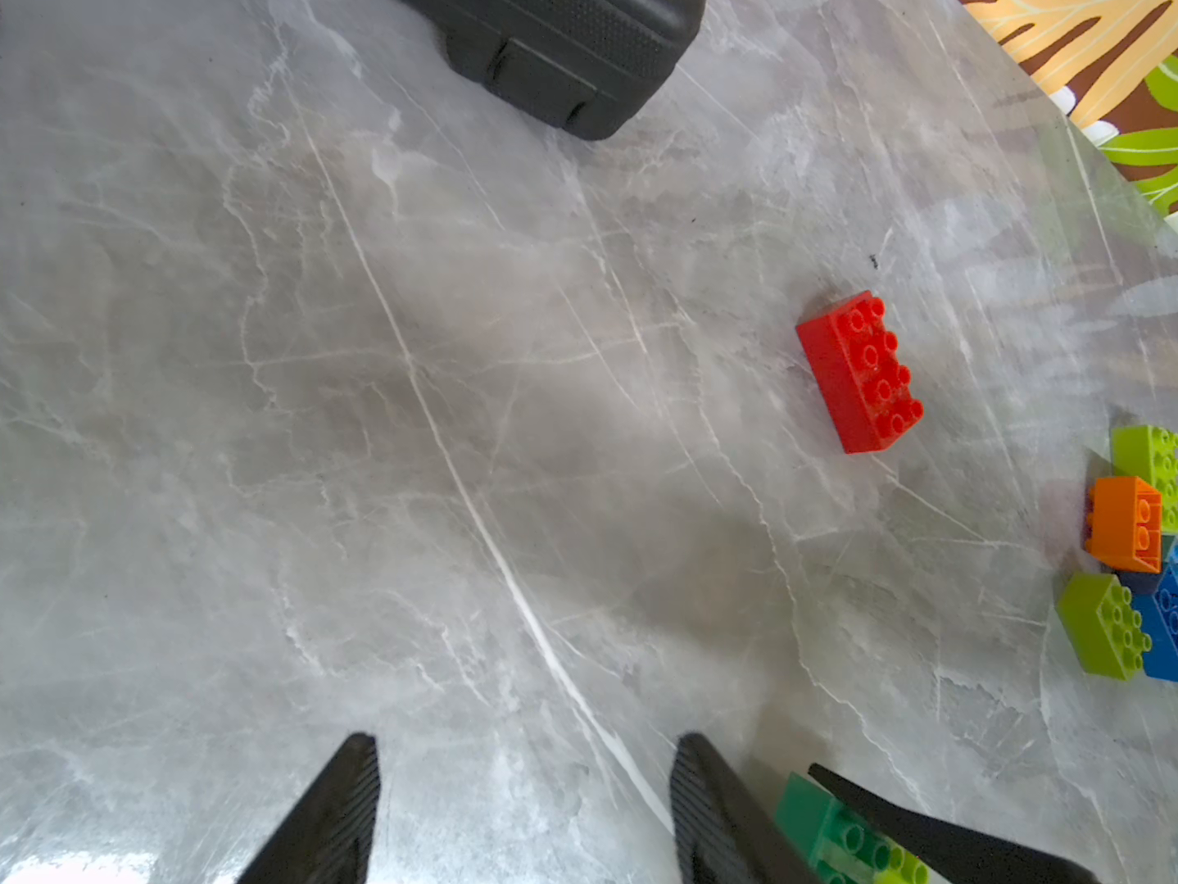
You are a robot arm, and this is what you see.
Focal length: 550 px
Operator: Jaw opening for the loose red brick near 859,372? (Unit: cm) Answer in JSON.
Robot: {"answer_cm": 3.7}
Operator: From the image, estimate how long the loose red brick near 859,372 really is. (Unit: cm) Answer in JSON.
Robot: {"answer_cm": 6.5}
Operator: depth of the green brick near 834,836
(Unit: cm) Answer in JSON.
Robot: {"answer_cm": 19.0}
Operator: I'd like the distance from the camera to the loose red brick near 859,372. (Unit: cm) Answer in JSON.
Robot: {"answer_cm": 25.1}
